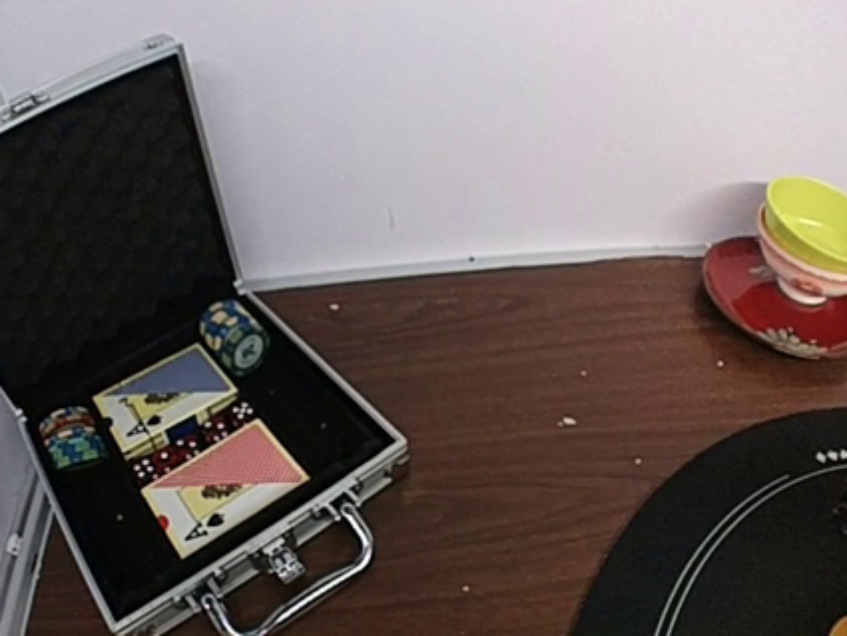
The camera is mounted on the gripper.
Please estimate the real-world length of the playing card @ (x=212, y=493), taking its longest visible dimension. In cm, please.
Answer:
9.1
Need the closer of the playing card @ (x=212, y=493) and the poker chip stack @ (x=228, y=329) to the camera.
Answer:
playing card
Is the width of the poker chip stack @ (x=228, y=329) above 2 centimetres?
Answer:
yep
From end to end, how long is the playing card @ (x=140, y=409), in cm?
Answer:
8.8
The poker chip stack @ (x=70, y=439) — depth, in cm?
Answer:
43.1
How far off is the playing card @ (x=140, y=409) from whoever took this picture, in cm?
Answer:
44.9
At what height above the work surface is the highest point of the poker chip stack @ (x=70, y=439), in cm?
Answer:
3.6
